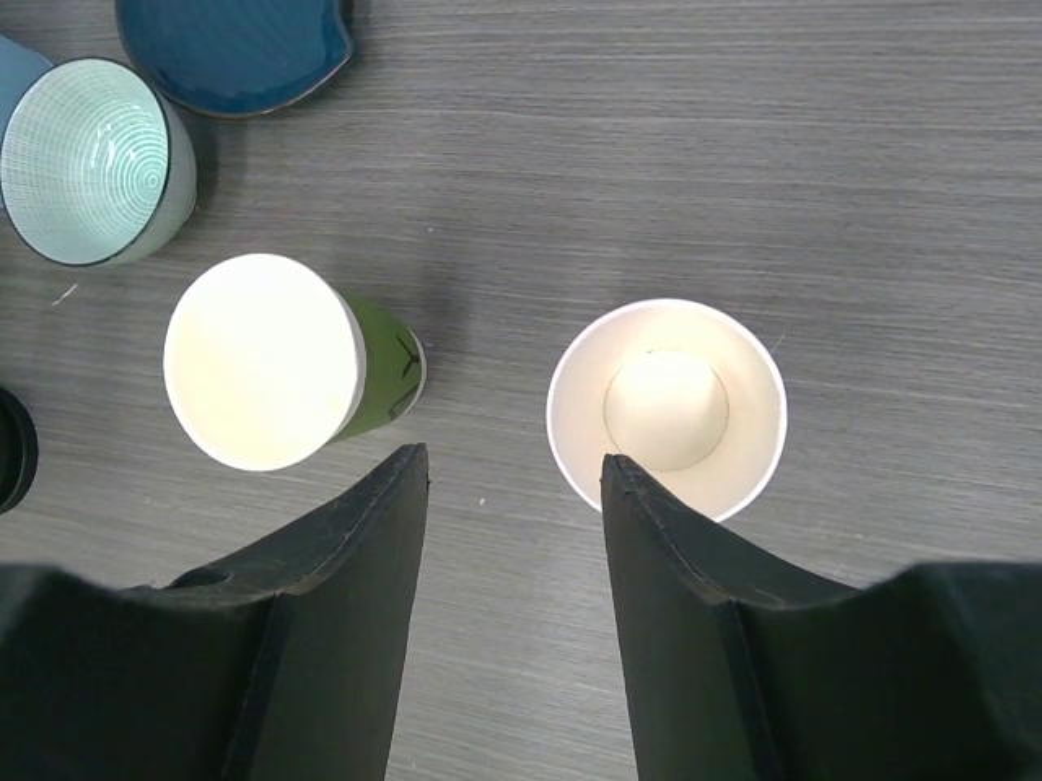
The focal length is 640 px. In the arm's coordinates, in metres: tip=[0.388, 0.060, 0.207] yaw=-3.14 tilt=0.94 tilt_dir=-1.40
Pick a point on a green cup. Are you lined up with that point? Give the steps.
Green cup: at (284, 366)
Spot straight below the gripper: (579, 447)
Gap right in the image ≈ -0.119 m
Gap up in the image ≈ 0.031 m
Image right, in the arm's axes = (cos(yaw), sin(yaw)) = (cos(-3.14), sin(-3.14)) = (-1.000, -0.002)
Image up, in the arm's axes = (-sin(yaw), cos(yaw)) = (0.002, -1.000)
Move = gap right × image right + gap up × image up = -0.119 × (-1.000, -0.002) + 0.031 × (0.002, -1.000) = (0.119, -0.031) m
Goal = tip + move = (0.388, 0.060) + (0.119, -0.031) = (0.507, 0.029) m
Distance to move = √(0.119² + (-0.031)²) = 0.123 m
Lined up (within 0.02 m)? 0.123 ≥ 0.02, so no
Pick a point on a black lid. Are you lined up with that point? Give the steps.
Black lid: at (20, 451)
Spot straight below the gripper: (579, 447)
Gap right in the image ≈ -0.373 m
Gap up in the image ≈ -0.013 m
Image right, in the arm's axes = (cos(yaw), sin(yaw)) = (cos(-3.14), sin(-3.14)) = (-1.000, -0.002)
Image up, in the arm's axes = (-sin(yaw), cos(yaw)) = (0.002, -1.000)
Move = gap right × image right + gap up × image up = -0.373 × (-1.000, -0.002) + (-0.013) × (0.002, -1.000) = (0.373, 0.014) m
Goal = tip + move = (0.388, 0.060) + (0.373, 0.014) = (0.761, 0.074) m
Distance to move = √(0.373² + 0.014²) = 0.373 m
Lined up (within 0.02 m)? 0.373 ≥ 0.02, so no
